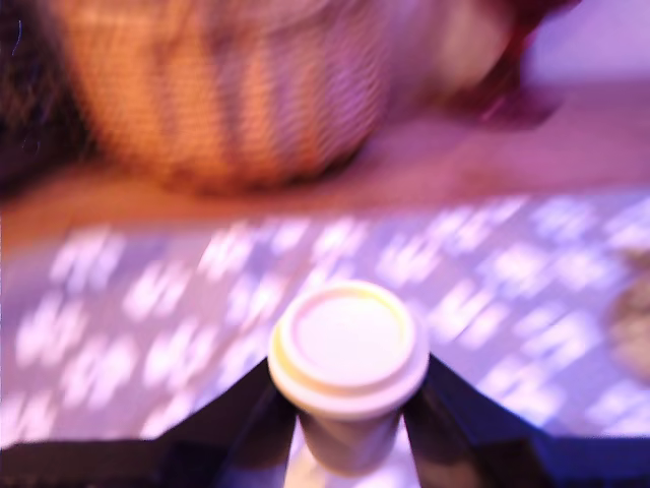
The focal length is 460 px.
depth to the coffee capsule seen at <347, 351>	9.9 cm
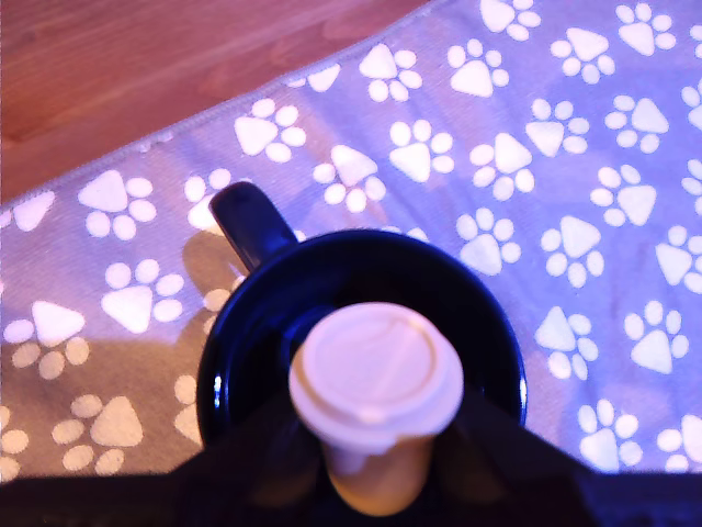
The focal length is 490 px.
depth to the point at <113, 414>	20.3 cm
